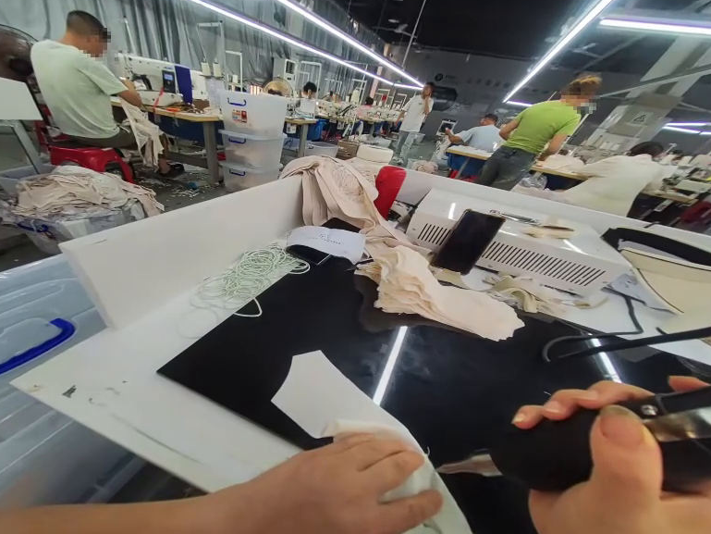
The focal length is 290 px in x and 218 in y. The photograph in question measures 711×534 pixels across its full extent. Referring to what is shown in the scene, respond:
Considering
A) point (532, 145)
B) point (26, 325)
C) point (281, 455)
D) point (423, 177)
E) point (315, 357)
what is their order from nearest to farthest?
point (281, 455) < point (315, 357) < point (26, 325) < point (423, 177) < point (532, 145)

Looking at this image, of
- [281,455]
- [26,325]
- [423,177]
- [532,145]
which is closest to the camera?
[281,455]

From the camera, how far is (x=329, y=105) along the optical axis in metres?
4.08

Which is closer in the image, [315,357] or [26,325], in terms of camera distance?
[315,357]

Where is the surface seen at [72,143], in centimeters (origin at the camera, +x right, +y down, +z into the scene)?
(-209.9, -121.8, 189.9)

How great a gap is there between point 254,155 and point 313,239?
222.3cm

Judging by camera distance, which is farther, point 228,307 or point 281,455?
point 228,307

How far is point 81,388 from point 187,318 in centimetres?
13.0

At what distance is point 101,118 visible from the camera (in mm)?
1568

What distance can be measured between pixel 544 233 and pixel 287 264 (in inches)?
20.11

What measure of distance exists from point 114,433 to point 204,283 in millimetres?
243

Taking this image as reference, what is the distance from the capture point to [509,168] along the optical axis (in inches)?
98.27

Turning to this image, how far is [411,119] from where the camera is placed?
474.7cm

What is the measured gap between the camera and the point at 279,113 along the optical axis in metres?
2.30

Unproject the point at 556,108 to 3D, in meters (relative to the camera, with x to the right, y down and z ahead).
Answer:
(1.281, -1.357, 2.109)

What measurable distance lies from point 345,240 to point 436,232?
0.709 feet

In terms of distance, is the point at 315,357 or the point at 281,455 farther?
the point at 315,357

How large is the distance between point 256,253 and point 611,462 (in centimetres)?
46.4

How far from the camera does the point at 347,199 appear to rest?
0.58 meters

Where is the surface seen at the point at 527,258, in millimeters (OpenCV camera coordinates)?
(337, -20, 627)

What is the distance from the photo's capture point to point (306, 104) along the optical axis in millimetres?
3161

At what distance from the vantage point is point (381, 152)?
787mm

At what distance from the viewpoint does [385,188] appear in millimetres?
701
